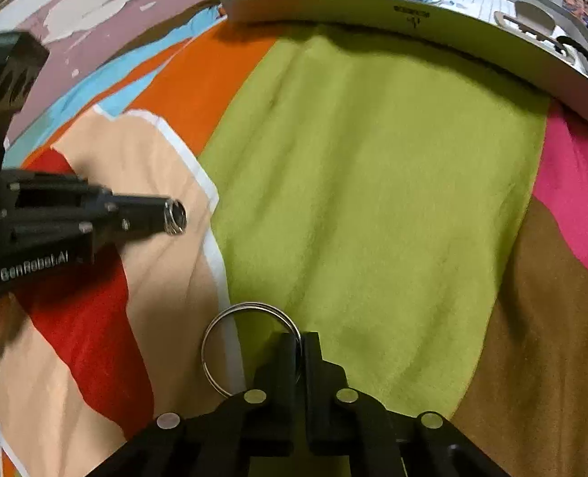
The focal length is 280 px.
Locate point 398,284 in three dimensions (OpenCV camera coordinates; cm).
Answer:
(4.5, 1.9, 11.3)

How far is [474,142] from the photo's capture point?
0.410 ft

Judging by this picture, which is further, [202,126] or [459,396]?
[202,126]

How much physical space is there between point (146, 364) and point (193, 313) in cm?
3.4

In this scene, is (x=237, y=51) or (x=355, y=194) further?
(x=237, y=51)

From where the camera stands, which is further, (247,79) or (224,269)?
(247,79)

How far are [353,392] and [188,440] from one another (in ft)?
0.163

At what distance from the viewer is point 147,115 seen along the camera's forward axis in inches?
7.98

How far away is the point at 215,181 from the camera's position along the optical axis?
152 millimetres

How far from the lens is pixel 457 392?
3.34 inches

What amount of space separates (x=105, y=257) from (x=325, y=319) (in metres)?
0.127

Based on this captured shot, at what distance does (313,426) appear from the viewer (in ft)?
0.204

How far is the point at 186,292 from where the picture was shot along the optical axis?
0.118 m

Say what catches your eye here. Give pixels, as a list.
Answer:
- large thin metal hoop [247,345]

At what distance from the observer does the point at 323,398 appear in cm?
7.3

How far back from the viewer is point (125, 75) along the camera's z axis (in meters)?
0.557

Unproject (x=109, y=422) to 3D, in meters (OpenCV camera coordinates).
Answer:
(-0.091, 0.085, 0.089)

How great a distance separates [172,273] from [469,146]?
0.169 m
